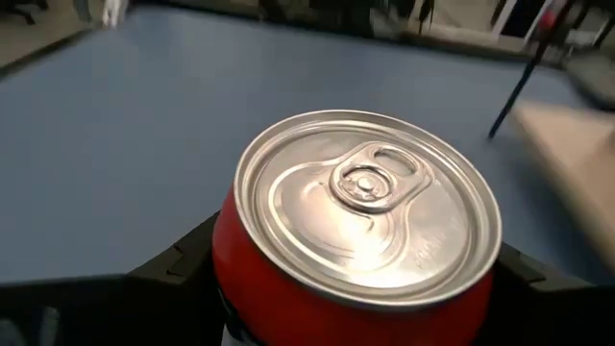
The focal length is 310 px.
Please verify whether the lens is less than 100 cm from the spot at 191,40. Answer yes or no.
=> Yes.
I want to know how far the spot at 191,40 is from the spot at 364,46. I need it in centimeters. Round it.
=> 28 cm.
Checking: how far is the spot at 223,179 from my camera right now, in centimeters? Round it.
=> 25 cm.
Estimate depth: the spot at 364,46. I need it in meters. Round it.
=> 0.53 m.
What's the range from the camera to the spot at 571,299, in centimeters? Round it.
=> 5 cm.
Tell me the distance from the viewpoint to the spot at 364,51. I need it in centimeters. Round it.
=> 52 cm.
